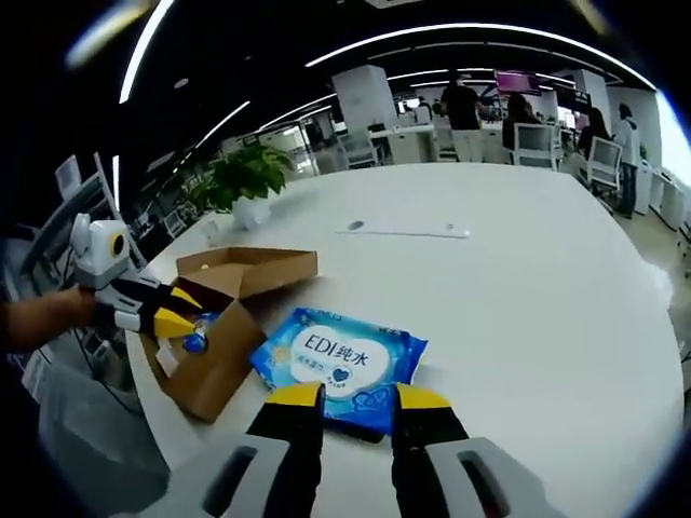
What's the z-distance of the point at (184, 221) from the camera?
420.8 centimeters

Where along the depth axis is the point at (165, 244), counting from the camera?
208.9 centimeters

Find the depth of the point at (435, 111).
433.1 centimeters

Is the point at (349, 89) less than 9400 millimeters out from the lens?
Yes

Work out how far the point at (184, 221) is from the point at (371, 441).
593.3 centimeters

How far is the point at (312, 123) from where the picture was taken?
505.4 centimeters

